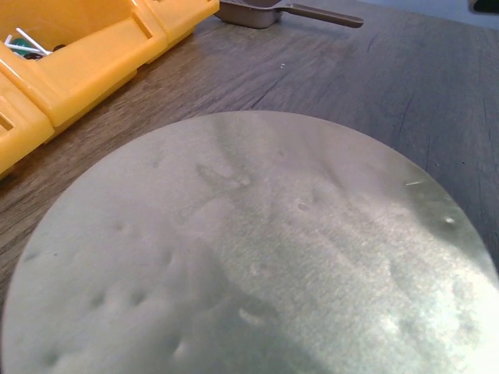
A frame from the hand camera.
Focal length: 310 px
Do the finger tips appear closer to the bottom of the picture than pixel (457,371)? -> no
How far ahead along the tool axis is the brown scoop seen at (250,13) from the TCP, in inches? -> 12.5 inches
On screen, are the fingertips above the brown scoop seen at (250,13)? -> no
